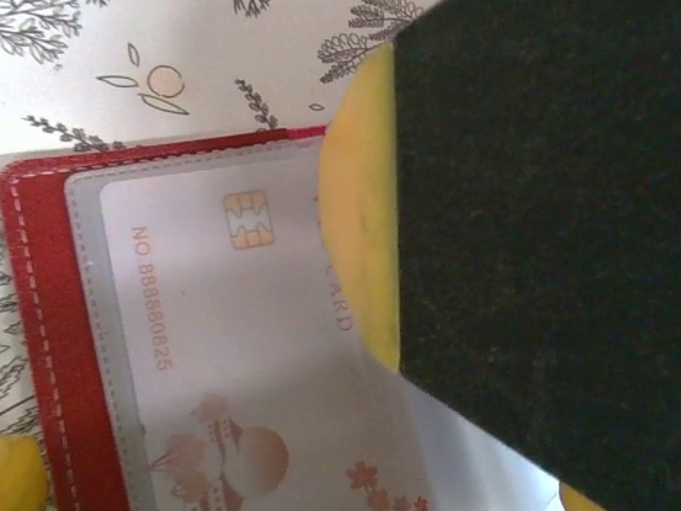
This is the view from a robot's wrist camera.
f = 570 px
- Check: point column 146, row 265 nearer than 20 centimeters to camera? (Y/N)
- Y
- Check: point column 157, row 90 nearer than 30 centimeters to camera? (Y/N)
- Y
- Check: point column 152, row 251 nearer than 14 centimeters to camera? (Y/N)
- Y
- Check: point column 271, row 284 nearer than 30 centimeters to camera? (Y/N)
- Y
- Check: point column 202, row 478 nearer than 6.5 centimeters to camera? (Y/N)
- N
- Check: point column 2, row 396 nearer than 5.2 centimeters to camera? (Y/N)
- N
